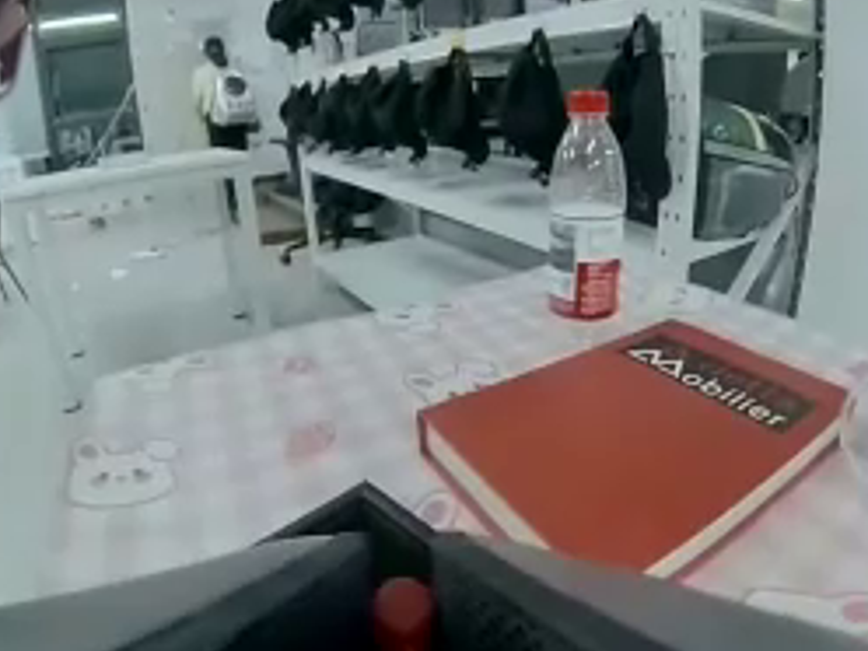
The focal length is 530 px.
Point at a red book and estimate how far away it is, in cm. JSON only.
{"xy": [631, 449], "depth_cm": 28.3}
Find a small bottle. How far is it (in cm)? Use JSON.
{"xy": [586, 169], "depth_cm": 41.7}
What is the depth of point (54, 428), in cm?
173.6
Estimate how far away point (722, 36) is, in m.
0.945
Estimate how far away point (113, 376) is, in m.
0.464
